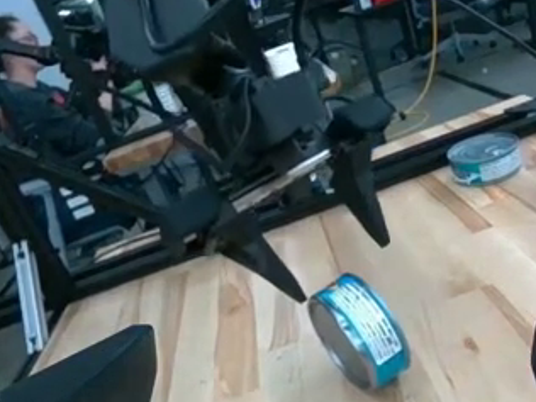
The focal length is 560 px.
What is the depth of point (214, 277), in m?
0.693
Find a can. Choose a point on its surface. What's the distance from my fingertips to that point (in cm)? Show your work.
Where the fingertips would meet: pixel (360, 355), depth ≈ 10.9 cm
Can: pixel (355, 324), depth ≈ 37.8 cm
Forward = object depth - fingertip depth = 37.8 - 10.9 = 26.9 cm
Right of the fingertips ≈ 2.3 cm
Down from the fingertips ≈ 2.5 cm
Distance = sqrt(forward^2 + right^2 + down^2) = sqrt(26.9^2 + 2.3^2 + 2.5^2) = 27.1 cm
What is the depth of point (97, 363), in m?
0.085
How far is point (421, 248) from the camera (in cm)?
58.4
